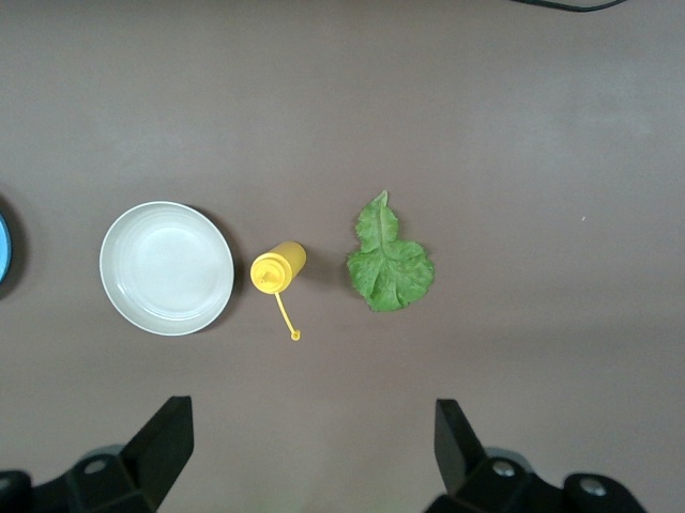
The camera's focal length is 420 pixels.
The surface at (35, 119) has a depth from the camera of 23.3 inches.
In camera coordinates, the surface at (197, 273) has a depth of 24.1 inches.
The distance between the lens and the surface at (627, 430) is 24.7 inches.
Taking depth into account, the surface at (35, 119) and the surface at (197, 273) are 12.6 inches apart.
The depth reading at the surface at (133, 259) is 24.1 inches.
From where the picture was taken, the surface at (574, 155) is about 22.3 inches away.
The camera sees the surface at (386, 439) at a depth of 25.5 inches.
